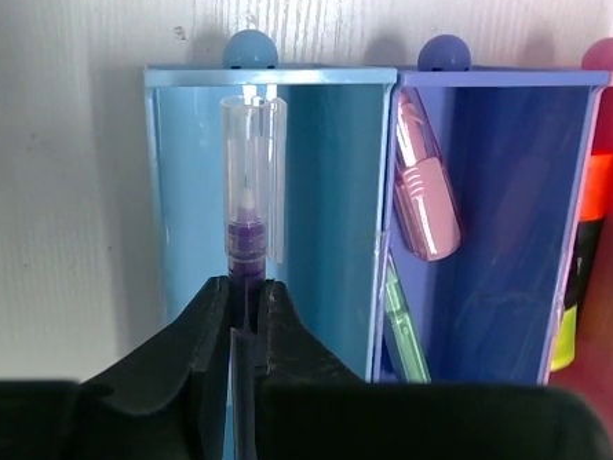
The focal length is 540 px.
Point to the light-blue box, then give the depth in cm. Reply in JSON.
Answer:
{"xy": [175, 211], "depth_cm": 22.9}

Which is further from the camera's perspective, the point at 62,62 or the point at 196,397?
the point at 62,62

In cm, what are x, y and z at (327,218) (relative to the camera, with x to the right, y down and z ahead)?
(0.8, -0.5, 22.8)

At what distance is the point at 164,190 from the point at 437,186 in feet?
0.395

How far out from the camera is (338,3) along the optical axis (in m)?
0.223

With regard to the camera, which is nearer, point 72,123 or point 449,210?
point 72,123

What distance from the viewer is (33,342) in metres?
0.234

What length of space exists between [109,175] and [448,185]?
0.490ft

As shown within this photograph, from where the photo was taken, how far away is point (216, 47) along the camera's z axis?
0.215m

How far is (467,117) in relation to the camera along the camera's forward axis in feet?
0.820

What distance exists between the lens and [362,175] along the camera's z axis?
187 mm

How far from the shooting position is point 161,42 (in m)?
0.209

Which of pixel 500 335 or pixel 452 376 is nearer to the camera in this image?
pixel 500 335

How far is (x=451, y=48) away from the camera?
204mm

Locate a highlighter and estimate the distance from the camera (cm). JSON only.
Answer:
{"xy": [591, 245], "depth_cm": 27.9}

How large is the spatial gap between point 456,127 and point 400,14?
57mm

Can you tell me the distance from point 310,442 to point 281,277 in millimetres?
216

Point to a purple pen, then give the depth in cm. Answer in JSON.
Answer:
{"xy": [251, 170], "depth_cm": 12.8}

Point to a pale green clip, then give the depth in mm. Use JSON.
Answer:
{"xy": [404, 332], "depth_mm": 257}

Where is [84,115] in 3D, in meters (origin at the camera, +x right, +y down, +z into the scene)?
(-0.089, -0.046, 0.210)

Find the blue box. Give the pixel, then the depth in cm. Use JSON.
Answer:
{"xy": [497, 240], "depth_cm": 24.1}

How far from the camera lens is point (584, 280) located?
286 mm
